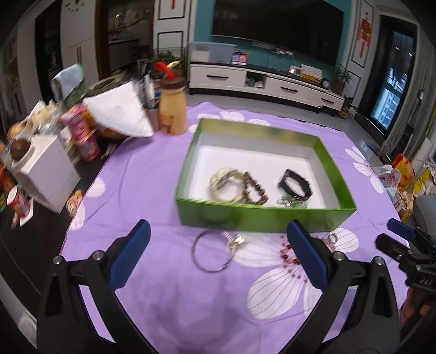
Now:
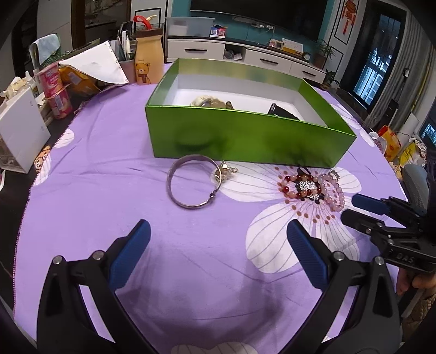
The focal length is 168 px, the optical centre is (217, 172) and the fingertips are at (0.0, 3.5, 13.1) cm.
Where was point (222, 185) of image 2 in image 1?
[234, 254]
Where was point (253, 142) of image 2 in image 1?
[264, 218]
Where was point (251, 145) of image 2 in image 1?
[262, 220]
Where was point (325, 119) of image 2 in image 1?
[334, 186]
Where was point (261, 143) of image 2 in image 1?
[271, 218]
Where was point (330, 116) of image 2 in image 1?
[338, 186]
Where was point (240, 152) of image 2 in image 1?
[252, 224]
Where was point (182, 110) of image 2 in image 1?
[206, 204]
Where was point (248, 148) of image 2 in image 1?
[260, 222]
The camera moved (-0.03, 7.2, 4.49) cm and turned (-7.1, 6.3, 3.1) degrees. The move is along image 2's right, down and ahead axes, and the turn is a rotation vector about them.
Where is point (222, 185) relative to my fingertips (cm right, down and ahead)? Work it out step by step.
In image 1: (234, 254)
Lens distortion: too large to triangulate
Depth ~ 18.7 cm
Right of the camera = (x - centre x) * depth / focal length = (222 - 217) * 18.7 / 168 = 0.6 cm
Down from the camera = (y - centre y) * depth / focal length = (185 - 172) * 18.7 / 168 = 1.4 cm
Offset = (right, down, depth) - fingertips = (0.6, 1.4, 18.7) - (0.0, 3.5, 13.1) = (0.6, -2.1, 5.6) cm
Would the fingertips close on that exact spot? no
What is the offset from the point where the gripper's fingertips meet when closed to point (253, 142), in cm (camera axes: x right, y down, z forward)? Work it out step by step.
In image 1: (264, 218)
Lens distortion: too large to triangulate
Depth ~ 18.5 cm
Right of the camera ~ 4.1 cm
Down from the camera ~ -3.5 cm
Offset = (right, down, depth) - fingertips = (4.1, -3.5, 18.5) - (0.0, 3.5, 13.1) = (4.1, -7.0, 5.4) cm
Would the fingertips close on that exact spot? no
